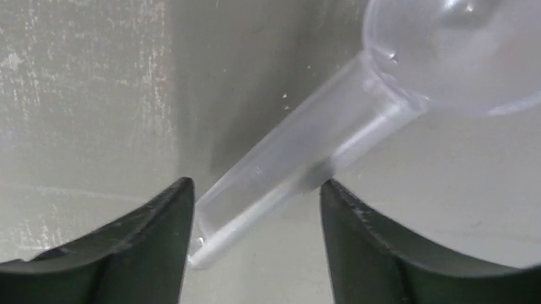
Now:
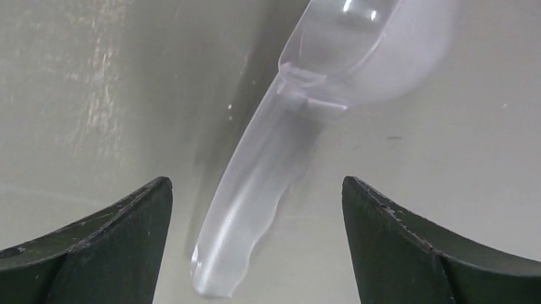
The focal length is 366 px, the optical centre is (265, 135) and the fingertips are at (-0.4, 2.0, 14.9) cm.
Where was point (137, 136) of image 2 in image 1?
[191, 135]
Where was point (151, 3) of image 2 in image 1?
out of view
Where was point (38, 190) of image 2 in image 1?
[107, 193]
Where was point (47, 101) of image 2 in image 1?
[103, 109]
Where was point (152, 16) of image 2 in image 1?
[192, 9]
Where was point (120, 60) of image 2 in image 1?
[165, 60]
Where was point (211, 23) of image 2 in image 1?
[255, 8]
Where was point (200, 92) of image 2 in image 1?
[249, 84]
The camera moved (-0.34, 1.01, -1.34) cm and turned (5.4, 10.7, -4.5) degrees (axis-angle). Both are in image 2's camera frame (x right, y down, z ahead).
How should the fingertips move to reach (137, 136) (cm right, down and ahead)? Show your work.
Match in image 1: (191, 135)
Lens distortion: small
Corrected for the turn = (191, 135) rotated by (-5.4, -10.7, 4.5) degrees = (115, 162)
Parallax in y = 162 - 136 = 26 px
Pixels from centre = 162 - 135 = 27 px
Depth = (focal length * move down - pixels from centre * move ahead) / parallax = (366 * 1.01 - 27 * (-1.34)) / 26 = (369.66 - (-36.18)) / 26 = 405.84 / 26 = 15.6 cm
Right of the camera = (x - centre x) * depth / focal length = (137 - 265) * 15.6 / 366 = -5.5 cm
Down from the camera = (y - centre y) * depth / focal length = (136 - 135) * 15.6 / 366 = 0.0 cm
From the fingertips = (right, down, depth) - fingertips = (-5.5, 0.0, 15.6) - (-0.4, 2.0, 14.9) = (-5.1, -2.0, 0.7) cm
Between the fingers? no
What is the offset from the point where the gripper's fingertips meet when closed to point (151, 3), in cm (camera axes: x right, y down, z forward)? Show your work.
Match in image 1: out of view, so can't triangulate
Depth by eye ~ 13.9 cm
Right of the camera = (x - centre x) * depth / focal length = (151 - 265) * 13.9 / 366 = -4.3 cm
Down from the camera = (y - centre y) * depth / focal length = (3 - 135) * 13.9 / 366 = -5.0 cm
From the fingertips = (right, down, depth) - fingertips = (-4.3, -5.0, 13.9) - (-0.4, 2.0, 14.9) = (-3.9, -7.0, -1.0) cm
Between the fingers? no
